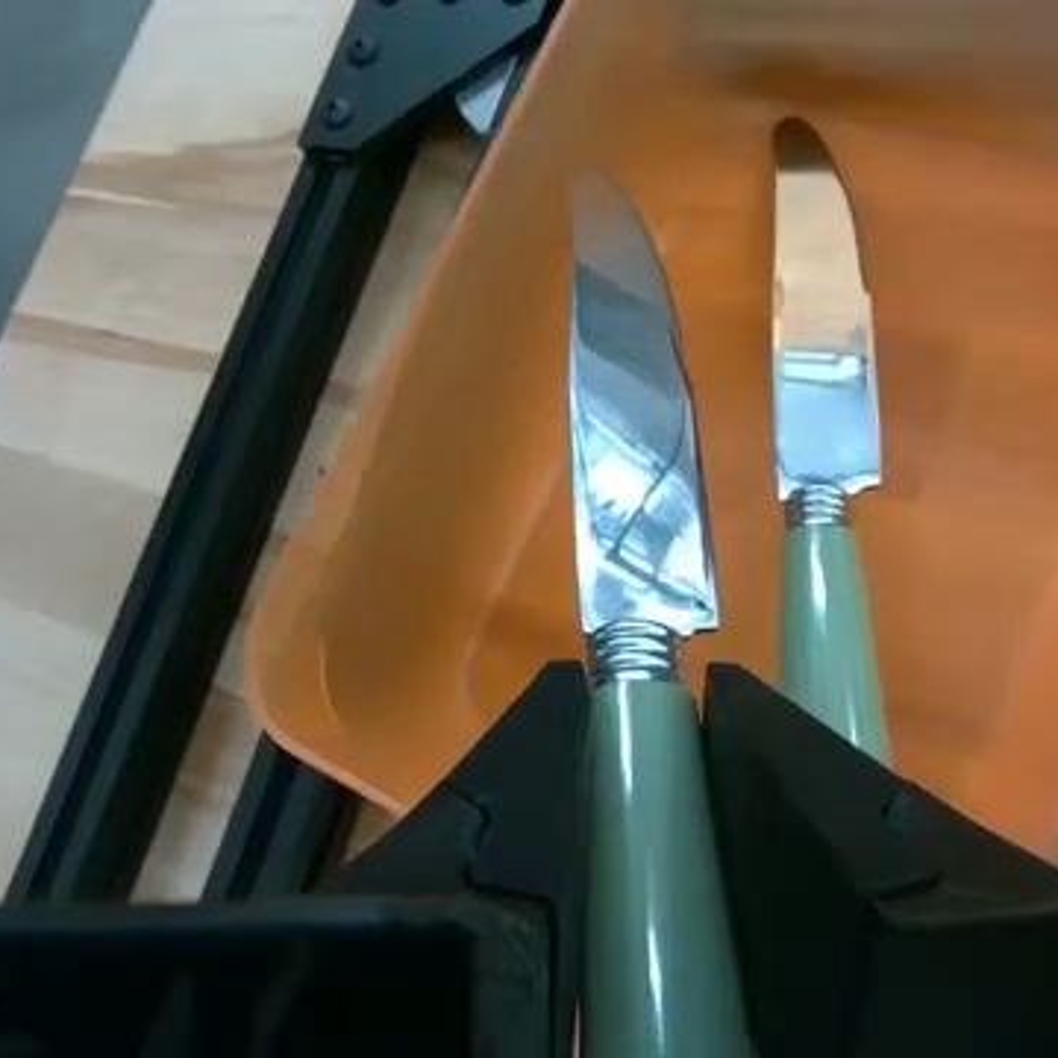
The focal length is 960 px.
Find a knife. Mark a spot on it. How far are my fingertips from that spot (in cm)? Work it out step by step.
Where the fingertips would meet: pixel (646, 704), depth ≈ 11.0 cm
Knife: pixel (662, 1009), depth ≈ 7.7 cm
Forward = object depth - fingertip depth = 7.7 - 11.0 = -3.3 cm
Right of the fingertips ≈ -0.2 cm
Down from the fingertips ≈ 1.9 cm
Distance = √(forward² + right² + down²) = √((-3.3)² + (-0.2)² + 1.9²) = 3.8 cm
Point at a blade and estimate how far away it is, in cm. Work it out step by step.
Location: (645, 539)
Edge pixels: (572, 411), (692, 400)
Size in pixels = √((692 - 572)² + (411 - 400)²) = 121 px
Actual size ≈ 1.4 cm
Depth = focal length · actual size / size in pixels = 960 · 1.4 / 121 = 11.1 cm
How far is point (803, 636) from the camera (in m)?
0.146
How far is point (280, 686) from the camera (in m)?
0.164
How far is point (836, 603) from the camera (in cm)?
14.7
